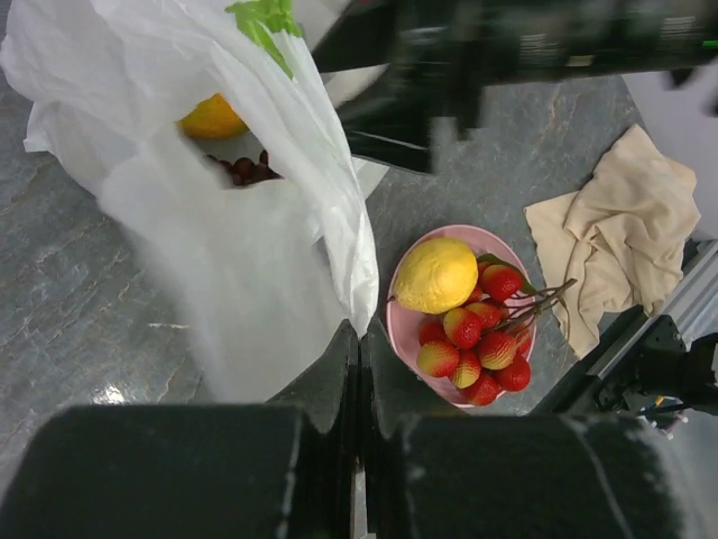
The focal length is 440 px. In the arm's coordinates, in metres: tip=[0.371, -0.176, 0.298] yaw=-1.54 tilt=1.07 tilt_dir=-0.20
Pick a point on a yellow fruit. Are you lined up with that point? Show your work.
Yellow fruit: at (438, 275)
Going straight down, the gripper lands at: (247, 333)
Gap right in the picture ~ 0.165 m
Gap up in the picture ~ 0.053 m
Picture right, in the arm's axes = (cos(yaw), sin(yaw)) = (cos(-1.54), sin(-1.54)) = (0.031, -1.000)
Picture up, in the arm's axes = (-sin(yaw), cos(yaw)) = (1.000, 0.031)
Move = gap right * picture right + gap up * picture up = 0.165 * (0.031, -1.000) + 0.053 * (1.000, 0.031) = (0.058, -0.163) m
Goal = tip + move = (0.371, -0.176) + (0.058, -0.163) = (0.429, -0.339) m
Distance to move = sqrt(0.058**2 + (-0.163)**2) = 0.173 m
Lined up (within 0.02 m)? 0.173 >= 0.02, so no
